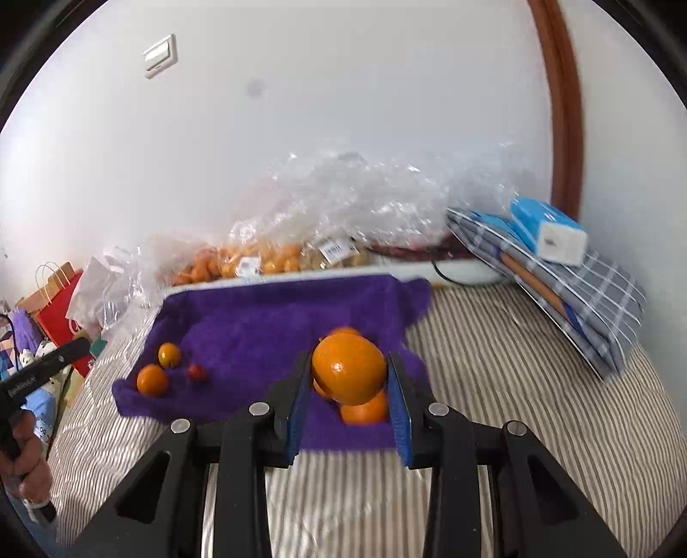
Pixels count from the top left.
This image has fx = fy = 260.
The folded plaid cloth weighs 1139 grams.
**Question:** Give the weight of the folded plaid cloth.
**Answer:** 1139 grams

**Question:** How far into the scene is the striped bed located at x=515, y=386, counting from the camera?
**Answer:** roughly 21.0 centimetres

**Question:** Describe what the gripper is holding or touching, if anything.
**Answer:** The gripper is holding a round orange fruit between its two jaws.

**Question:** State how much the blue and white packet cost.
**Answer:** The photo doesn't show what the packet cost, so I can't tell.

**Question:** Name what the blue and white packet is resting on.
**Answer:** A folded plaid cloth

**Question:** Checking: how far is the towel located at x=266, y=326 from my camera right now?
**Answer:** roughly 33.4 centimetres

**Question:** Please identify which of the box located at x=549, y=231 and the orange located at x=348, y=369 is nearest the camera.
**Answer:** the orange

